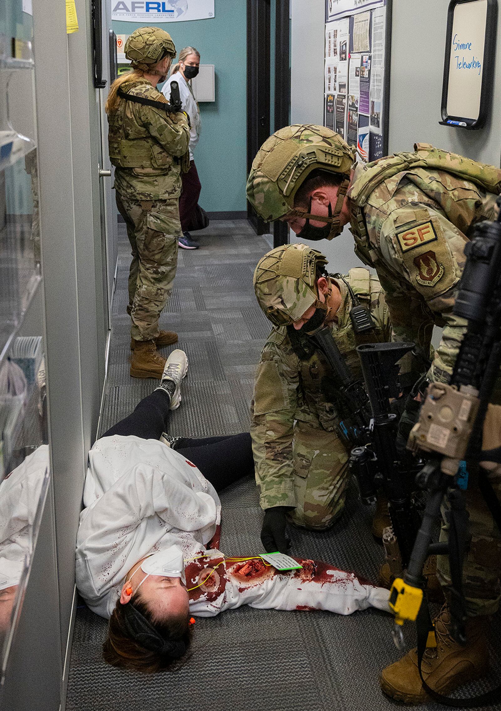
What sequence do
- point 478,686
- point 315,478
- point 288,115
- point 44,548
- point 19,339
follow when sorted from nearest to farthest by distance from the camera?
point 19,339, point 44,548, point 478,686, point 315,478, point 288,115

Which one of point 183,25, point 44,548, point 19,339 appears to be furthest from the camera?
point 183,25

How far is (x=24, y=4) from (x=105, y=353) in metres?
2.42

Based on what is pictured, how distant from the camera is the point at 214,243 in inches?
246

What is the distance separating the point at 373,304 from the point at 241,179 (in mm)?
5135

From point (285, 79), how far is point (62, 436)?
450cm

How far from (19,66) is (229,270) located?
4.34 metres

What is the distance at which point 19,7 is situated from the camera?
40.3 inches

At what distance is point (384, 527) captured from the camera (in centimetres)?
208

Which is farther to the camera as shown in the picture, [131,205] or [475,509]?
[131,205]

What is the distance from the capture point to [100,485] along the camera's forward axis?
2.03 metres

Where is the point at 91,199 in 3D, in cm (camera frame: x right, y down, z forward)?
(-63, -62, 273)

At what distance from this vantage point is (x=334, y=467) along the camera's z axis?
2178mm

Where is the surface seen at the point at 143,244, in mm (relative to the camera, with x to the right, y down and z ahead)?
(-524, -545, 3395)

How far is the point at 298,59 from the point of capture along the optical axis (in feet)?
14.3

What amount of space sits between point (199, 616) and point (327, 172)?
3.81ft

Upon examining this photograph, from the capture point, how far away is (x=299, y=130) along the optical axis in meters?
1.63

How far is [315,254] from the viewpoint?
1903 millimetres

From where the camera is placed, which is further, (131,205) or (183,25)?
(183,25)

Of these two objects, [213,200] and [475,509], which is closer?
[475,509]

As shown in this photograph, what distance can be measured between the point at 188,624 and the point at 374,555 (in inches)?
25.8

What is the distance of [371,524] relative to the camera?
219 cm

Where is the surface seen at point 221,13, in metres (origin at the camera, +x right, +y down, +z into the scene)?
(-0.27, -3.19, 6.46)
